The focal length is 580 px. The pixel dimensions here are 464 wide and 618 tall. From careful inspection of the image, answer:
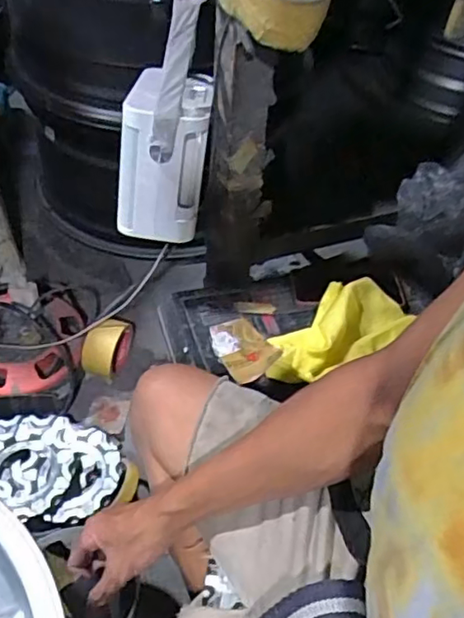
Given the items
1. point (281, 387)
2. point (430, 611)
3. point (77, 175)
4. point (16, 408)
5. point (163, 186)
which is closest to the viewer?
point (430, 611)

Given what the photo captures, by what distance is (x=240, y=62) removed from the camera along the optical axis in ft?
2.07

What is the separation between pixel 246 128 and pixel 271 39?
140 mm

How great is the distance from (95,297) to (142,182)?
0.45m

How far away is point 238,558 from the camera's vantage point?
20.45 inches

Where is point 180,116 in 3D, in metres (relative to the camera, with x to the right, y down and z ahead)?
(-0.057, -0.209, 0.625)

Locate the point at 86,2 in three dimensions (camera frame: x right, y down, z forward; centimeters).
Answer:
(-20.0, -42.3, 79.0)

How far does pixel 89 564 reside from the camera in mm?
588

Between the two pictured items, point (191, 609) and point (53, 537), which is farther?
point (53, 537)

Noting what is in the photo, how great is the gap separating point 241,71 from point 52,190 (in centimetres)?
59.8

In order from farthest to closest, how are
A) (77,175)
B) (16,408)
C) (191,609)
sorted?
(77,175) → (16,408) → (191,609)

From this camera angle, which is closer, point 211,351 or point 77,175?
point 211,351

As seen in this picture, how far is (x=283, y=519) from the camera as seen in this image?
1.710 feet

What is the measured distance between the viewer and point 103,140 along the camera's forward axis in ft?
3.13

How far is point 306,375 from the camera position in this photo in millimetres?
741

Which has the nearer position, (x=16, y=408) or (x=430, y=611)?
(x=430, y=611)

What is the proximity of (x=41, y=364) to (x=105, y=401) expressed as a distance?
116 millimetres

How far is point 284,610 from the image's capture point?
17.20 inches

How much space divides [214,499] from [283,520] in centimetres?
6.5

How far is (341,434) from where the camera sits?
1.526 feet

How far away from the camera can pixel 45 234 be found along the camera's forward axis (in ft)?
3.77

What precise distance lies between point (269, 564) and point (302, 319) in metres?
0.38

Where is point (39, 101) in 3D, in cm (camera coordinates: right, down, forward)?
(-32.2, -34.6, 95.4)
